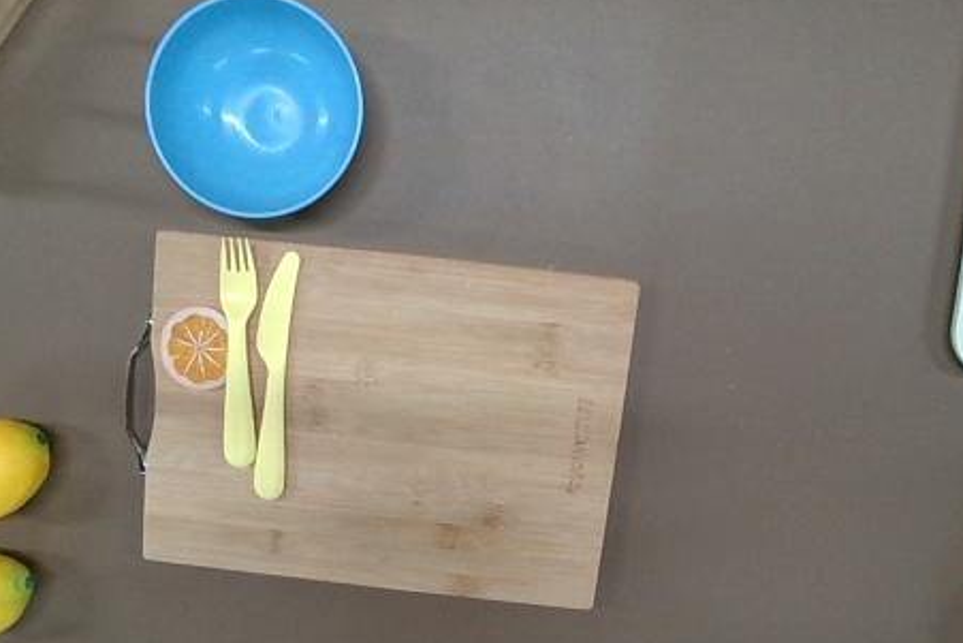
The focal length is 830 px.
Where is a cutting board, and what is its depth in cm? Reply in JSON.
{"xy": [458, 387], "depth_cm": 57.0}
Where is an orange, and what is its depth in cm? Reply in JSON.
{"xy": [195, 330], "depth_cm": 56.6}
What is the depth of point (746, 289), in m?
0.568
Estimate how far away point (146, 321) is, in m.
0.582
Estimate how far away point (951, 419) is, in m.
0.579
